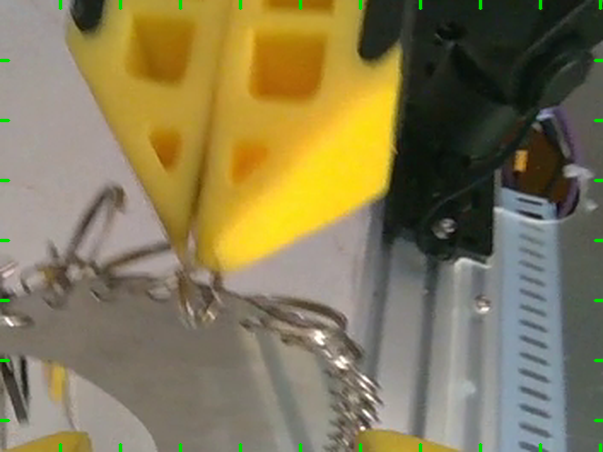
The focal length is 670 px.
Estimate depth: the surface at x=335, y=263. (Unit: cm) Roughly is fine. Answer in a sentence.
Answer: The depth is 40 cm.
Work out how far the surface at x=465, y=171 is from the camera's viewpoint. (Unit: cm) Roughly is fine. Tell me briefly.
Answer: Around 44 cm.
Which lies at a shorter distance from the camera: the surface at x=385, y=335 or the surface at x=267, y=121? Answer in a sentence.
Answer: I'd say the surface at x=267, y=121.
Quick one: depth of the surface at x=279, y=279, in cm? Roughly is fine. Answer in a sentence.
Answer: I'd say 38 cm.
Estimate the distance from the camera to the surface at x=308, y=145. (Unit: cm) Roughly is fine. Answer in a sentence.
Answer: The camera is 9 cm from the surface at x=308, y=145.
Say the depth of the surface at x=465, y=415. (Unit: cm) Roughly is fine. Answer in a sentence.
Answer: It's roughly 37 cm from the lens.
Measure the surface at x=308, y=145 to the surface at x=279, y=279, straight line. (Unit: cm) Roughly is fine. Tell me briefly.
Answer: 29 cm
